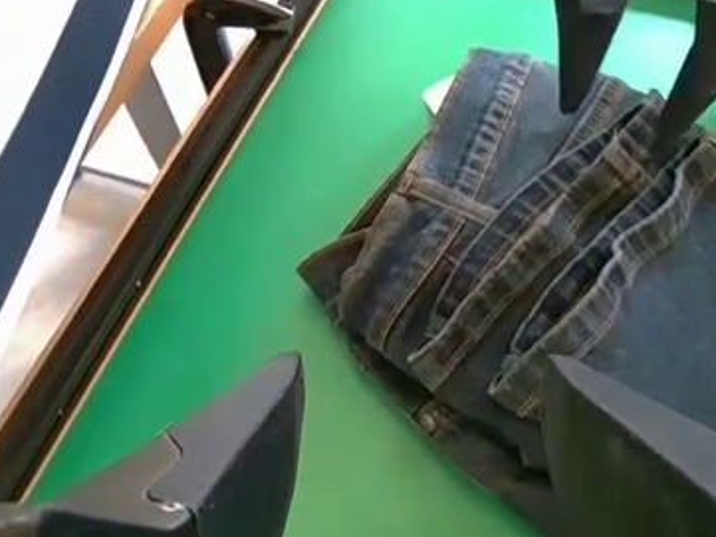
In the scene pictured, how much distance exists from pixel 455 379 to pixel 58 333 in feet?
0.75

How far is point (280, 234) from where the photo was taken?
1.314ft

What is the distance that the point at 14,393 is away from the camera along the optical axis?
347 millimetres

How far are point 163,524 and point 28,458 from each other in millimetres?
334

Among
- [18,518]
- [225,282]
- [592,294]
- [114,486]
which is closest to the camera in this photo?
[18,518]

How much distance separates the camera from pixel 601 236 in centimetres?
30.8

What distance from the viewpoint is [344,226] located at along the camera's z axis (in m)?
0.40

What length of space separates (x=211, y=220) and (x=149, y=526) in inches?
14.49

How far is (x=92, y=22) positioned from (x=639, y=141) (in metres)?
0.32

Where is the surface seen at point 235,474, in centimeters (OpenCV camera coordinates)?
(-1.3, 2.2, 6.9)

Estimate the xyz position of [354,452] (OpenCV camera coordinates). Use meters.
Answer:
(-0.002, 0.096, 0.331)

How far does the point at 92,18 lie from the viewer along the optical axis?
370mm

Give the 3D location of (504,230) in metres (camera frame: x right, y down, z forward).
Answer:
(0.072, -0.019, 0.319)

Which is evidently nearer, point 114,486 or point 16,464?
point 114,486

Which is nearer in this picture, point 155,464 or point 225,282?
point 155,464

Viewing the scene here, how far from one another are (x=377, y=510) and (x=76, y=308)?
0.21 metres

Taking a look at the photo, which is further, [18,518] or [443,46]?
[443,46]

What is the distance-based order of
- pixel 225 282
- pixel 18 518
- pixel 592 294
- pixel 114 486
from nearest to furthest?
pixel 18 518
pixel 114 486
pixel 592 294
pixel 225 282

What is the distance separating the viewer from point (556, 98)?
0.38 metres

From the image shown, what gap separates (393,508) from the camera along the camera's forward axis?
315 millimetres

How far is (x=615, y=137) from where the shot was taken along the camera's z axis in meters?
0.35

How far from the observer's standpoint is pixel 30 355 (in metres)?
0.36

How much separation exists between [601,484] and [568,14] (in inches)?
11.49
